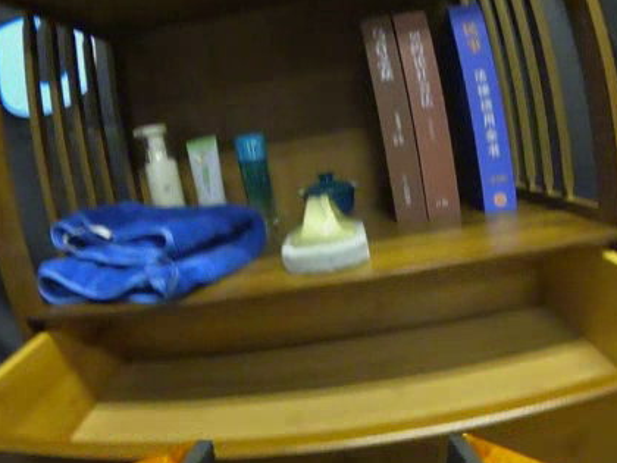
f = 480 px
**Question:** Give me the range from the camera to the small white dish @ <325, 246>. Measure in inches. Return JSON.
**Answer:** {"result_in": 15.3}

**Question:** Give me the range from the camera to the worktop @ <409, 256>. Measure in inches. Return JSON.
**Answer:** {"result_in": 15.3}

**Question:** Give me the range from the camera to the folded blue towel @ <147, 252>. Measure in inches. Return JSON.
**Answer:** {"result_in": 15.5}

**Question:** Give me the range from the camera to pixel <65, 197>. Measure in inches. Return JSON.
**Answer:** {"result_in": 19.6}

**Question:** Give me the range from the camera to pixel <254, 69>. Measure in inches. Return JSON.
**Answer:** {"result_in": 26.5}

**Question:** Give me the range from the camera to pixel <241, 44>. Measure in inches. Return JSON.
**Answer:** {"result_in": 26.3}

